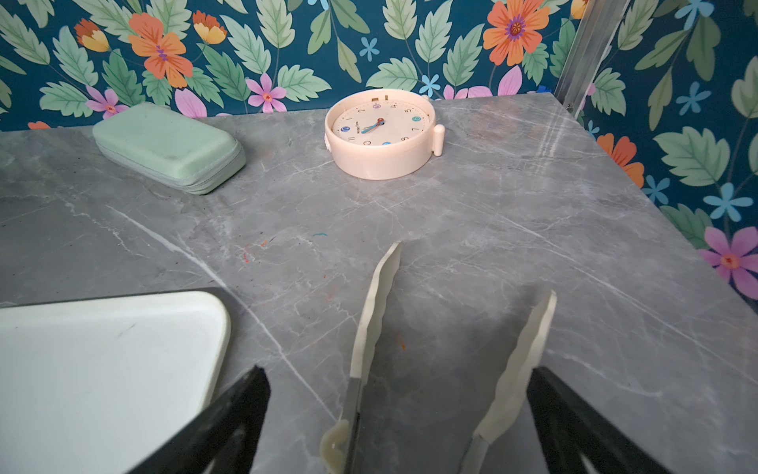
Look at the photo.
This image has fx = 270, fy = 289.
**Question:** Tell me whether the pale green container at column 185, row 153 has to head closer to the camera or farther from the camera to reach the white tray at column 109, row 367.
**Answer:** closer

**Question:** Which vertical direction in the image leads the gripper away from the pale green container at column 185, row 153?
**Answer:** down

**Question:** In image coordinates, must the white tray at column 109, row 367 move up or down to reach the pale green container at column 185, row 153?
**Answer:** up

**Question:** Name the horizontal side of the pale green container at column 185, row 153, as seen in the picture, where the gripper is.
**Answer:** right

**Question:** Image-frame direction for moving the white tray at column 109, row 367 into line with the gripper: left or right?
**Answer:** right

